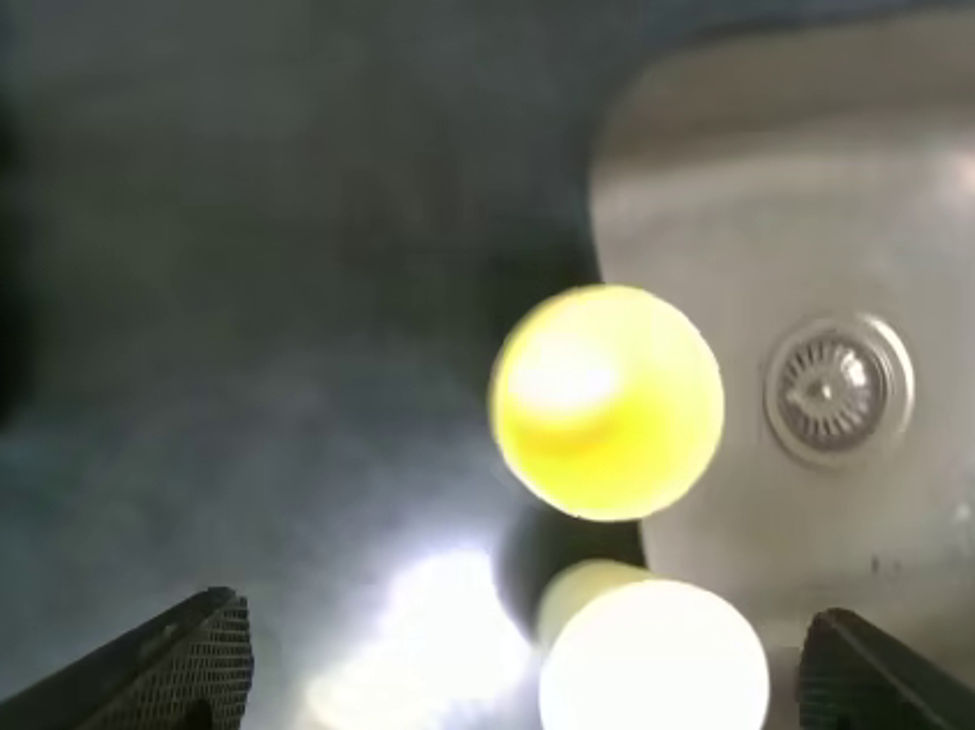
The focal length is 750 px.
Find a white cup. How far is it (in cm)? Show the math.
Position in the image: (655, 689)
Endpoints: (539, 681), (768, 681)
Size in pixels = 768 - 539 = 229 px
True size ~ 7.4 cm
Distance = focal length * true size / size in pixels = 750 * 7.4 / 229 = 24.2 cm
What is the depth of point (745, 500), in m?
0.347
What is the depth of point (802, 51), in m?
0.353
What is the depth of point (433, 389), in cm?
32.6
